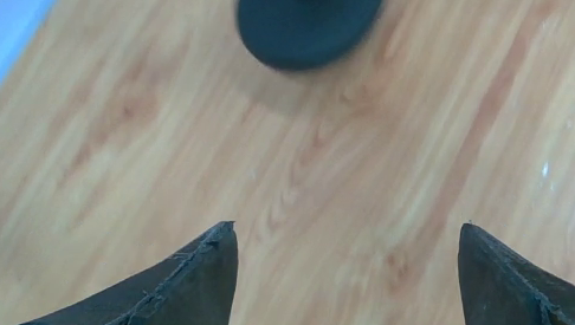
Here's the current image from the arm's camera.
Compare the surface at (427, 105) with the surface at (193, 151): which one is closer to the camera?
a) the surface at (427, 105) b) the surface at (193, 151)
a
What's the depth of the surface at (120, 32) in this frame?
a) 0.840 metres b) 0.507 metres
b
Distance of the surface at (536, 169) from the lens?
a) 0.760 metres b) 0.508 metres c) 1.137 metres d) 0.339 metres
d
